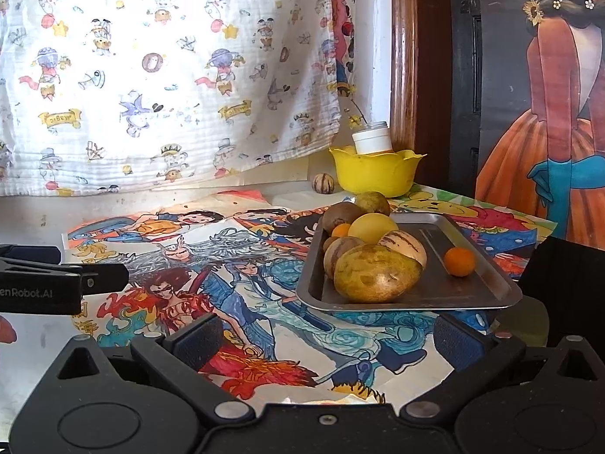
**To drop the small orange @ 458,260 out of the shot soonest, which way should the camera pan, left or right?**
left

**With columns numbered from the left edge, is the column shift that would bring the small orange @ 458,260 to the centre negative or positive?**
negative

